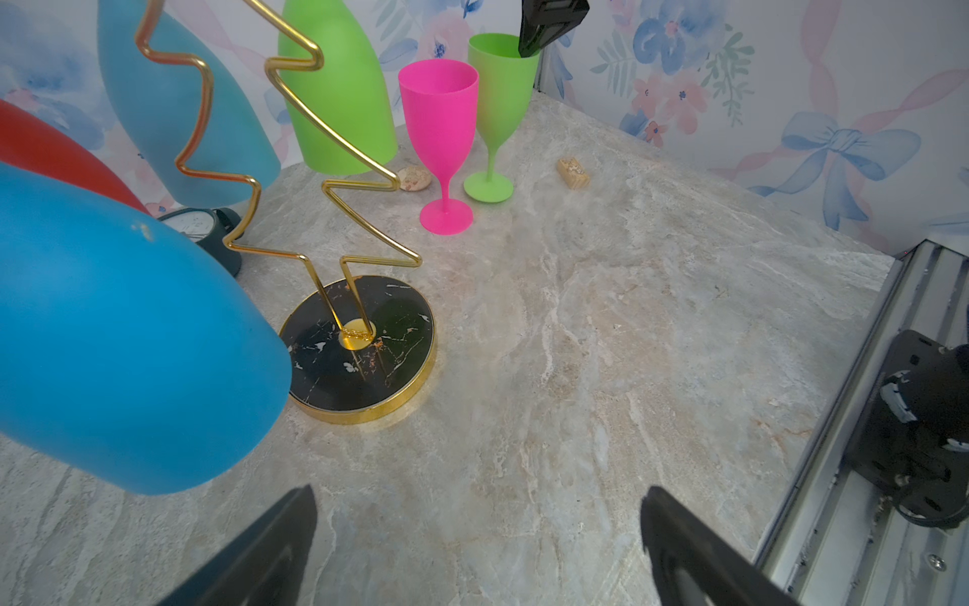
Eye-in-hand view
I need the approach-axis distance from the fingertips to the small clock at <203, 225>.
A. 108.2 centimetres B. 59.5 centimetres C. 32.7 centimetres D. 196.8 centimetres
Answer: C. 32.7 centimetres
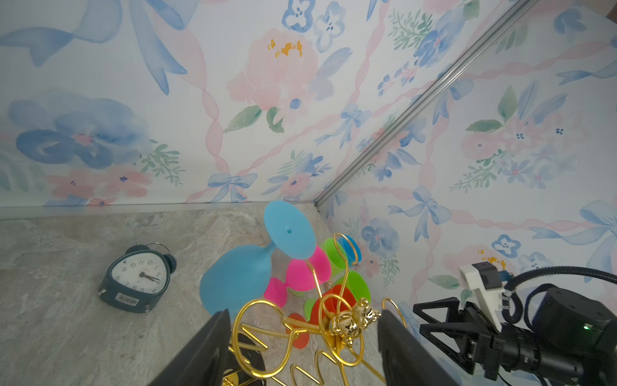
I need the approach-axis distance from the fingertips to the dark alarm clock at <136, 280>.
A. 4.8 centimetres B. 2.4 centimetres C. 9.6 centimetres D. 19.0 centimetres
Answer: D. 19.0 centimetres
